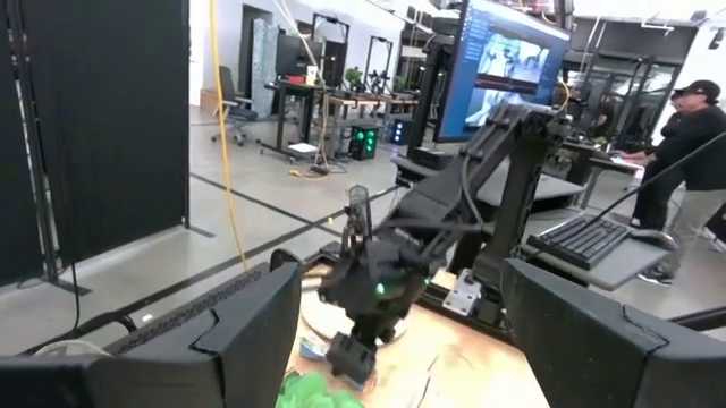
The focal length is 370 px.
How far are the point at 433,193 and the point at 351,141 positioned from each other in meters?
4.739

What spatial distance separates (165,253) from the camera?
2.361m

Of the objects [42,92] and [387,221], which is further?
[42,92]

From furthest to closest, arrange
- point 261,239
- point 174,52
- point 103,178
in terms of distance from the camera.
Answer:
point 261,239
point 174,52
point 103,178

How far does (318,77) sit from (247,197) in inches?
80.30

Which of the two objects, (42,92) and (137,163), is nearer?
(42,92)

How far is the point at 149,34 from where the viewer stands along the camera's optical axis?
2.135 metres

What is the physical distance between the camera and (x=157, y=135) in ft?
7.689

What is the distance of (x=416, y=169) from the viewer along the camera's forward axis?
127.7 cm

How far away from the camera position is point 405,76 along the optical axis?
5.333m

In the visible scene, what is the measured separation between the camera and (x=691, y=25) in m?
4.095

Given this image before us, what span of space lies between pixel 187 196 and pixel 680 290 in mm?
4072

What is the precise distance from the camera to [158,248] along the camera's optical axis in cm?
239.0

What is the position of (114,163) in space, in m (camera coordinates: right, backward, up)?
(-1.451, -2.095, 0.253)

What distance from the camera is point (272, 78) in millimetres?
4911

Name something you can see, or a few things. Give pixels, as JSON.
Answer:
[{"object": "person", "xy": [692, 135]}]

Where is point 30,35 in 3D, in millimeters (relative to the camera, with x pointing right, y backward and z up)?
(-1484, -1609, 760)

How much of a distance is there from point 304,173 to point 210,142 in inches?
59.37
